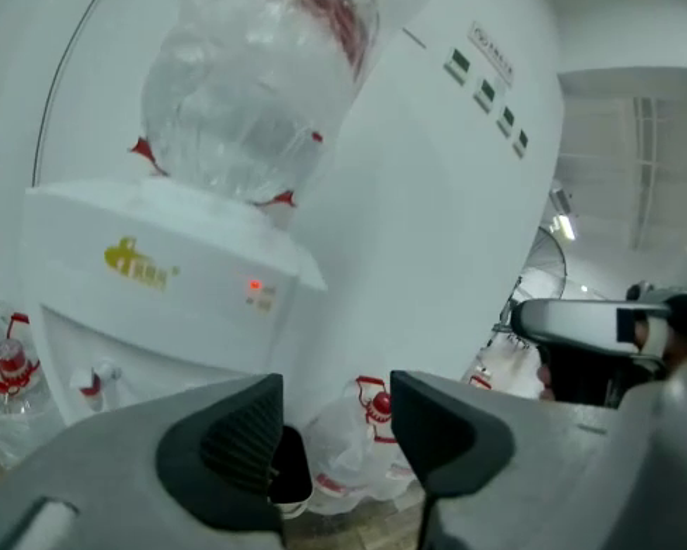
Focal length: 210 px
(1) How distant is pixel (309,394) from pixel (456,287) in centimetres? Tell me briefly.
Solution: Best guess: 60.9cm.
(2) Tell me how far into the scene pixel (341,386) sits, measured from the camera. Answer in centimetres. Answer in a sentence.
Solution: The depth is 64.9cm.
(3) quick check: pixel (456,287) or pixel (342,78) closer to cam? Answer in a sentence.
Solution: That's pixel (342,78).
